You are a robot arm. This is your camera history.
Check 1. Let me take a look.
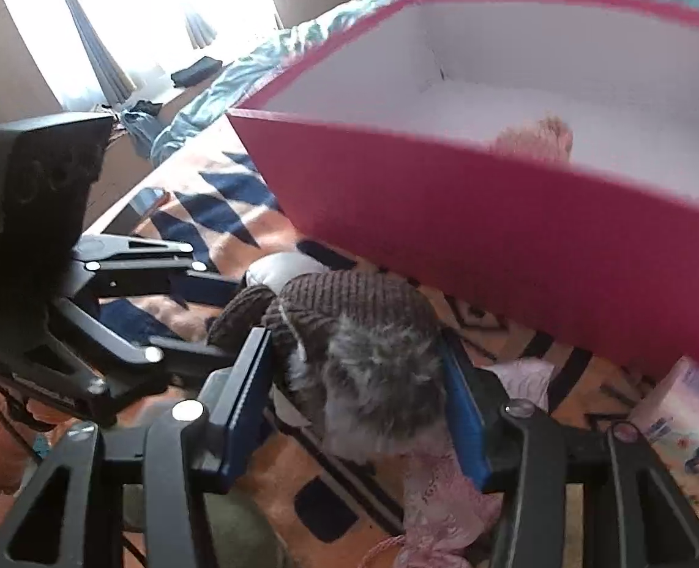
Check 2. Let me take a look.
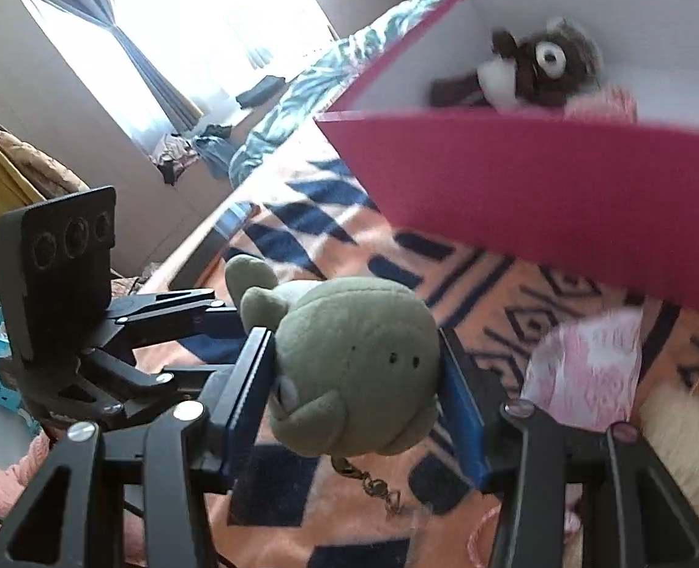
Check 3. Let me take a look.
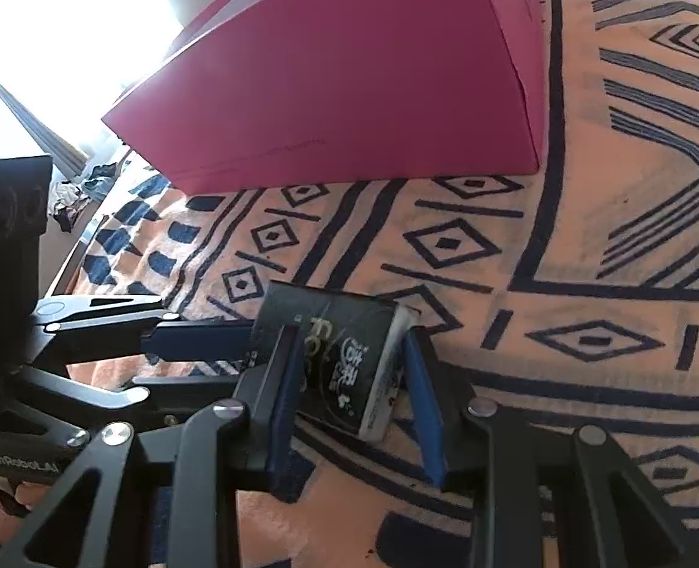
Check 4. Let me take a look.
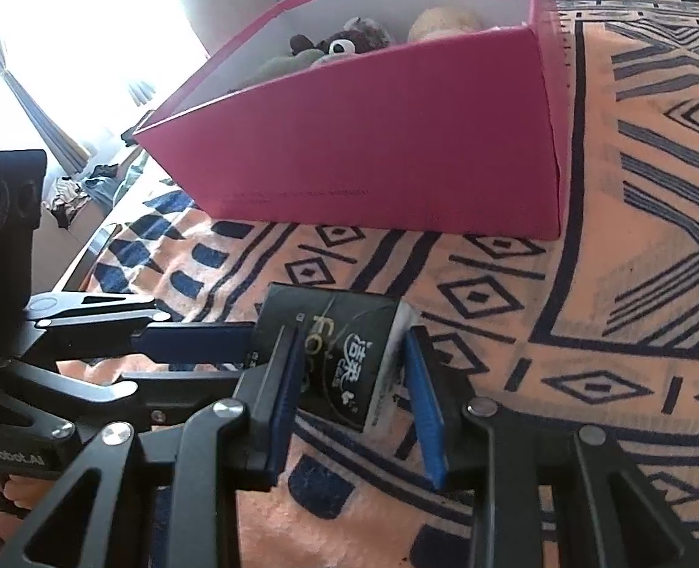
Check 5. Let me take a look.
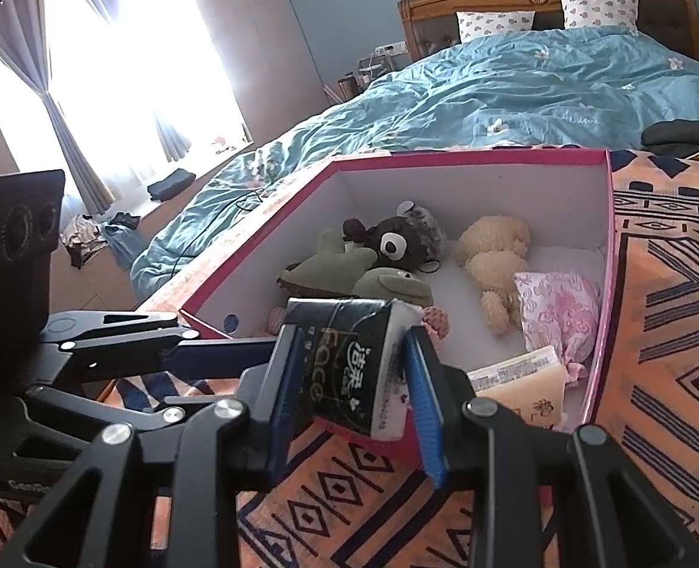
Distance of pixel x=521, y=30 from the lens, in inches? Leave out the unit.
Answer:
54.5
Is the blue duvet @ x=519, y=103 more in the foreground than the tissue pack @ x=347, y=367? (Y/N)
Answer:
N
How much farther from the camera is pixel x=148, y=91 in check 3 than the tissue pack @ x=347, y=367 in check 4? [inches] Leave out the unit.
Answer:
2.1
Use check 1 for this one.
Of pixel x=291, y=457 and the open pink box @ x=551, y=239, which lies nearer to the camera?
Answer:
open pink box @ x=551, y=239
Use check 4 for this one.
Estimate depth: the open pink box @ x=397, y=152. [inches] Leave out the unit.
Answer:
6.1
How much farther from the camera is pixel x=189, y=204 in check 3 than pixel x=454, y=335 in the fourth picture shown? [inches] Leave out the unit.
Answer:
5.0
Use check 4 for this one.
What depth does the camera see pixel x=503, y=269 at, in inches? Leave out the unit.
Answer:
6.6
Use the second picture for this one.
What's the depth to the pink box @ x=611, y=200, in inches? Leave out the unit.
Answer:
4.8
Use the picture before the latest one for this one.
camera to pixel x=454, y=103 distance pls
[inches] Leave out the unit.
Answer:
4.7
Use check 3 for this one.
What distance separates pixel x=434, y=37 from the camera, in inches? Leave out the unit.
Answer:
3.8
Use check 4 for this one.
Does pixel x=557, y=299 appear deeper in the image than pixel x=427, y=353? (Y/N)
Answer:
Y
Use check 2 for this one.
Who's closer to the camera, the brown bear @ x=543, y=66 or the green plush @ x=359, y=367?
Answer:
green plush
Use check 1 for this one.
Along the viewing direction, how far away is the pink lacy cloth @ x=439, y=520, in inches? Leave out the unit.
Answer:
4.3
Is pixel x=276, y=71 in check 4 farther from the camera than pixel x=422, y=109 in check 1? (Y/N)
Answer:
N
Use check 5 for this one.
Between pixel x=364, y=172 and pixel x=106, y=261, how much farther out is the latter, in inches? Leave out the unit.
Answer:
56.3
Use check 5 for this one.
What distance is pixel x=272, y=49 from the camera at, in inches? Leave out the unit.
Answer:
93.3
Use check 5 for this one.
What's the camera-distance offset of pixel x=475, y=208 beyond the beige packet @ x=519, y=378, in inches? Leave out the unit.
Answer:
6.8
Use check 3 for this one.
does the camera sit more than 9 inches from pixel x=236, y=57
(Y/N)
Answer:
N
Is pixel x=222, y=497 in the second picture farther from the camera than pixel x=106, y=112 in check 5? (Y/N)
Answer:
N
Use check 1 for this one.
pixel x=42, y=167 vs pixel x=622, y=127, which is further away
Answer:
pixel x=622, y=127
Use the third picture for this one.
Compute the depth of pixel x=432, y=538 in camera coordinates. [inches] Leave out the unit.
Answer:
3.8
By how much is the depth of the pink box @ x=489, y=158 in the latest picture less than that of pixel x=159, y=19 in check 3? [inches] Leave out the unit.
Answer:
60.1
